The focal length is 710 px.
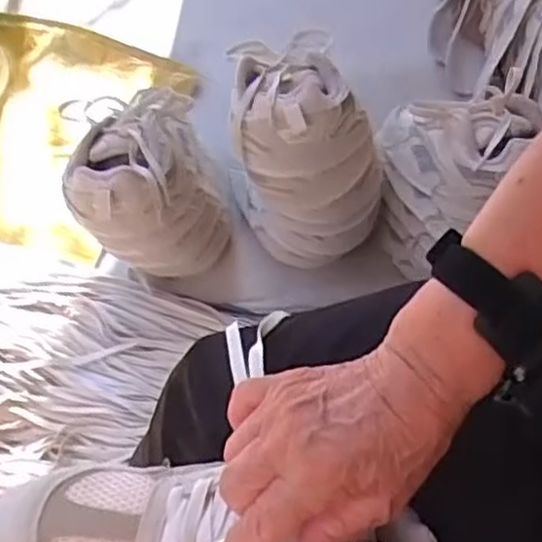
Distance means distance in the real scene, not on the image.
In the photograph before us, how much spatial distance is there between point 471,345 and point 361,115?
39.7 centimetres

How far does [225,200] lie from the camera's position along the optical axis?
3.067 ft

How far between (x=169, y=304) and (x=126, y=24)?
0.643 metres

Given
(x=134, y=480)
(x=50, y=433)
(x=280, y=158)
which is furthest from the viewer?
(x=50, y=433)

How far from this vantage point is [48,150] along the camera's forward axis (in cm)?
108.3

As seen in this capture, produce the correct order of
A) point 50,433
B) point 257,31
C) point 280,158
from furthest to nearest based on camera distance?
point 257,31 > point 50,433 > point 280,158

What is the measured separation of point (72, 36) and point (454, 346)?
100.0cm

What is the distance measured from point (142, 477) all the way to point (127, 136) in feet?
1.369

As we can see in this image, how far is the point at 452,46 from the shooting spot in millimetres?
1031

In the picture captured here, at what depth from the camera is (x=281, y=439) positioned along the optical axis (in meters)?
0.328

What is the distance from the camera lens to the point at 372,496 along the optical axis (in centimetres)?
32.2

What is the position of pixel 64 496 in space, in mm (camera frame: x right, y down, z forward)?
(-103, 112, 372)

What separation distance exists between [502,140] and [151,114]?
0.365m

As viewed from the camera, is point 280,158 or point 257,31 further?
point 257,31

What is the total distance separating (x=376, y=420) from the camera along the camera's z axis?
0.322 m

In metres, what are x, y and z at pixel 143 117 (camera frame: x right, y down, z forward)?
(-0.134, -0.162, 0.751)

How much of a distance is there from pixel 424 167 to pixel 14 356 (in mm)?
502

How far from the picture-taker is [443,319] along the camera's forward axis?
1.041ft

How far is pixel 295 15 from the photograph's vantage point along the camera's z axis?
1.639 m

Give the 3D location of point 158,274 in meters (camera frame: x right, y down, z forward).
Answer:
(-0.142, 0.004, 0.912)

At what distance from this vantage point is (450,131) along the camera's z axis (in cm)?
67.6

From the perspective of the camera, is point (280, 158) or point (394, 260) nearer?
point (280, 158)

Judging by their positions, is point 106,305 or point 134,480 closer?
point 134,480
